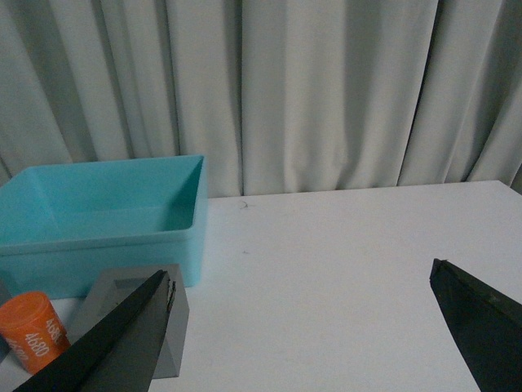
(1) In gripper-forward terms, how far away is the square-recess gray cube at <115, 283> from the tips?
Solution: 18.4 cm.
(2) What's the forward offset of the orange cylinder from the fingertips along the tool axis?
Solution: 13.2 cm.
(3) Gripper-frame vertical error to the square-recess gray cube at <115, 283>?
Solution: Down: 18.7 cm.
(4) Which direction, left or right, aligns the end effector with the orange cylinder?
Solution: Left.
